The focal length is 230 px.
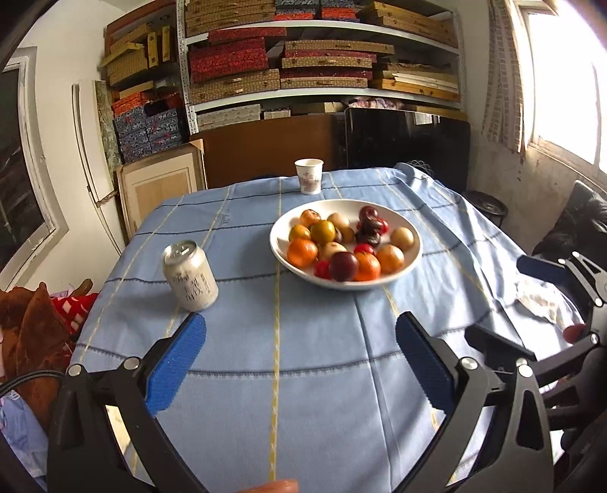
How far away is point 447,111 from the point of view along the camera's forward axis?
1.176 metres

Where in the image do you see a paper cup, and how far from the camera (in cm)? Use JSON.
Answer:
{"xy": [309, 176], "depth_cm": 57.1}

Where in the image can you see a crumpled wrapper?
(539, 302)

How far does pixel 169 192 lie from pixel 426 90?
1.780 m

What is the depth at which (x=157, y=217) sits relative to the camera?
0.566 m

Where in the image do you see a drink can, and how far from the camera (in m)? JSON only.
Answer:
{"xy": [191, 276], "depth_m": 0.272}

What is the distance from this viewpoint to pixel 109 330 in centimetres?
26.4

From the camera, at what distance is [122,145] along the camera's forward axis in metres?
1.154

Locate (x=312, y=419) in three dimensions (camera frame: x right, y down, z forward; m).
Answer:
(0.012, 0.165, 0.183)

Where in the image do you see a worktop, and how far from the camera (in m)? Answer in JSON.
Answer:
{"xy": [304, 360], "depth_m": 0.242}

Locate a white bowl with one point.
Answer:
(281, 247)

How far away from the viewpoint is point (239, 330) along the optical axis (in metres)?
0.281

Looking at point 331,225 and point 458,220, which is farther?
point 458,220

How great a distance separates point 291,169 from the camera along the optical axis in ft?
4.487

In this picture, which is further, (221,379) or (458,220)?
(458,220)

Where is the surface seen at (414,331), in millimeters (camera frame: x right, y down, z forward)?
(50, 36, 89)

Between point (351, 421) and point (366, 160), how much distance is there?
136.2 centimetres

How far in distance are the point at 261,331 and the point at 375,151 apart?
4.271 feet

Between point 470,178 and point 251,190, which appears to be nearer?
point 251,190

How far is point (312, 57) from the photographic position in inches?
39.10

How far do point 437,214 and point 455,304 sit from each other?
283mm

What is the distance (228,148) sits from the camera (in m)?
1.258

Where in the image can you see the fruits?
(343,243)
